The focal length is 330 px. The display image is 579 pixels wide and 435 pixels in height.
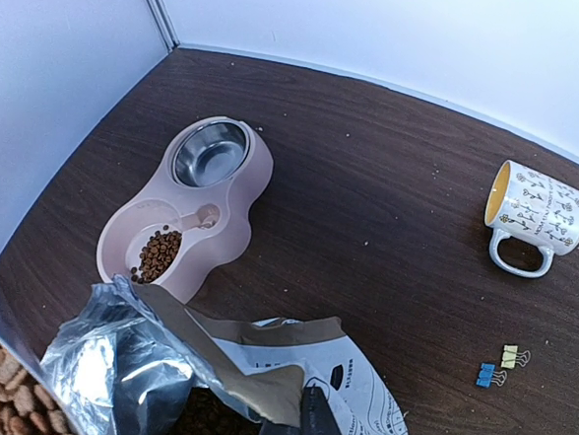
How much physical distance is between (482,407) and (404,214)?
0.845 ft

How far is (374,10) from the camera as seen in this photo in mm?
449

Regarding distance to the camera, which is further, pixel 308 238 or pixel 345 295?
pixel 308 238

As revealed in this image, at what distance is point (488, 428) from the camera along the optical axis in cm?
26.9

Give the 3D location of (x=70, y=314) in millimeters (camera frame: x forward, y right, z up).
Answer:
(405, -323, -141)

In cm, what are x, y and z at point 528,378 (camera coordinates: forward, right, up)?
(28.5, 27.5, -18.5)

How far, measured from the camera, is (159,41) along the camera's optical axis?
71.2 cm

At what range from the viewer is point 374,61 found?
0.532 m

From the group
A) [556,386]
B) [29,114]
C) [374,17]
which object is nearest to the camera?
[556,386]

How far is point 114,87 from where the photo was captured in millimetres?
660

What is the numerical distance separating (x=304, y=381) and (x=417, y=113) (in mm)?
496

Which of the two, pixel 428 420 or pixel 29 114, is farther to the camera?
pixel 29 114

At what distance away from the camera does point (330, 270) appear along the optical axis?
1.282 feet

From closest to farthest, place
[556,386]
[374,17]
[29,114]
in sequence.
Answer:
1. [556,386]
2. [374,17]
3. [29,114]

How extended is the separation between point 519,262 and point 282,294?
30.5cm

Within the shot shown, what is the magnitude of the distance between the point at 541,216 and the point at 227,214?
0.367 m

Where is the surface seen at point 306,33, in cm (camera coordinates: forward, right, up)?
(55.2, 3.1, 33.9)

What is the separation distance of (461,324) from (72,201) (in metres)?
0.629

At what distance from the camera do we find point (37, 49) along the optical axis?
461 mm

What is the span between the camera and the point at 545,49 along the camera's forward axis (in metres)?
0.338

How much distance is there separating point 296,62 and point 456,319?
20.65 inches

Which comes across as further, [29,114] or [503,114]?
[29,114]

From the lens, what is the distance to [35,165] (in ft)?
1.798
